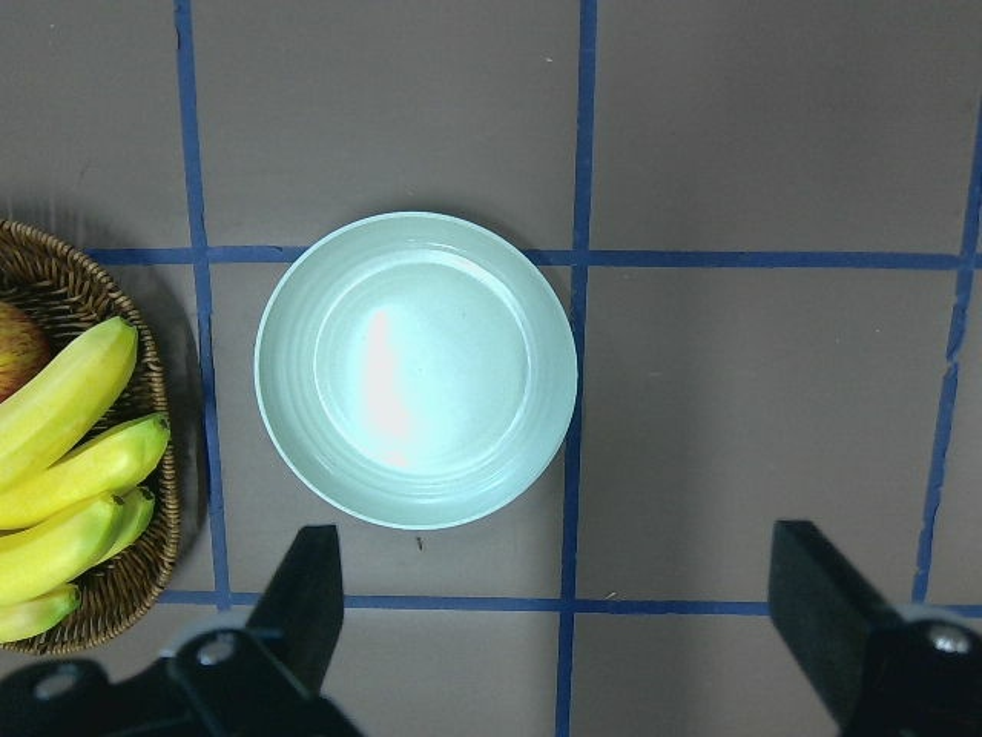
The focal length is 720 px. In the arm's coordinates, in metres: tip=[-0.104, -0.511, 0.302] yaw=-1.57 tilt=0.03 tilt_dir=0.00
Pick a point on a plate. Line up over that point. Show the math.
Plate: at (415, 369)
Going straight down, the gripper lands at: (532, 347)
Offset right in the image: about -0.074 m
Offset up in the image: about -0.014 m
Image right, in the arm's axes = (cos(yaw), sin(yaw)) = (cos(-1.57), sin(-1.57)) = (0.001, -1.000)
Image up, in the arm's axes = (-sin(yaw), cos(yaw)) = (1.000, 0.001)
Move = offset right * image right + offset up * image up = -0.074 * (0.001, -1.000) + (-0.014) * (1.000, 0.001) = (-0.014, 0.074) m
Goal = tip + move = (-0.104, -0.511) + (-0.014, 0.074) = (-0.118, -0.437) m
Length of the move = sqrt((-0.014)^2 + 0.074^2) = 0.075 m
Already lined up (within 0.02 m)? 0.075 >= 0.02, so no
